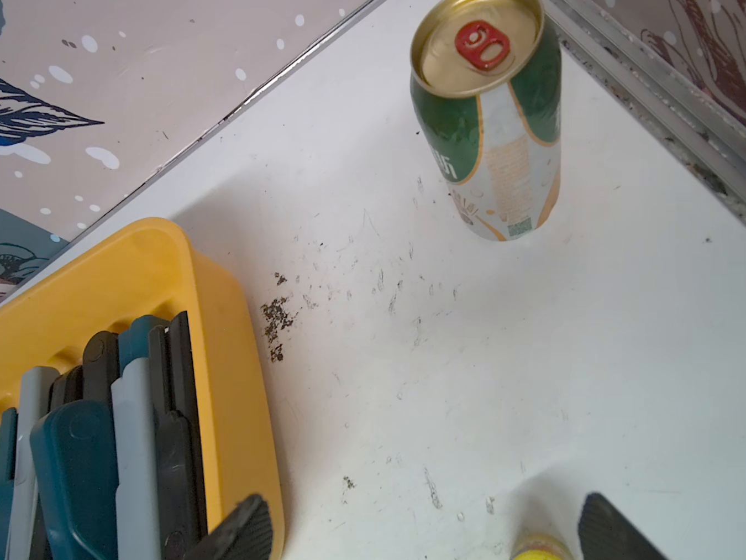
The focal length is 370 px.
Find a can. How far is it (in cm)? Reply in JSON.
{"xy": [484, 87], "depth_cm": 13.9}
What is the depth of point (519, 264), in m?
0.24
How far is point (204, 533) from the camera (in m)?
0.19
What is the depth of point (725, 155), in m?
0.25
